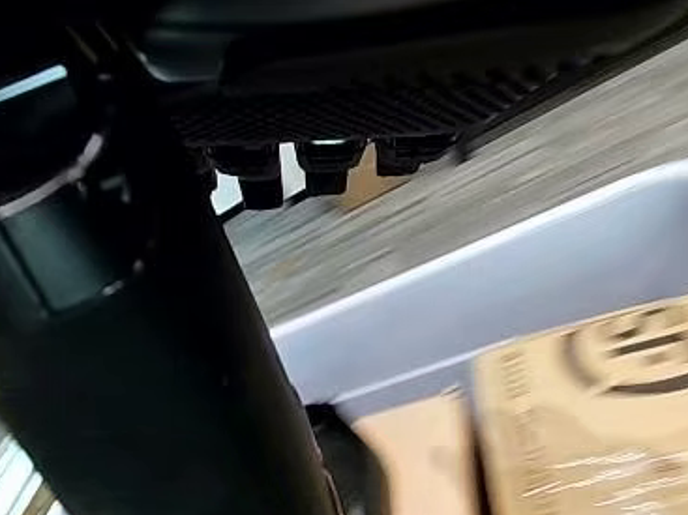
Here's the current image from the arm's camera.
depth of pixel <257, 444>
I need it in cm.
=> 6.6 centimetres.
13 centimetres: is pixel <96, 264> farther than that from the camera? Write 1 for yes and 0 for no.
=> 0
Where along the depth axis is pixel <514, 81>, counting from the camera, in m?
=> 0.066 metres.
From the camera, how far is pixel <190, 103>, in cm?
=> 6.3 centimetres.
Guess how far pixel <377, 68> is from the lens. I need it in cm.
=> 6.1 centimetres.
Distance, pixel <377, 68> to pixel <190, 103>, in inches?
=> 0.8 inches.
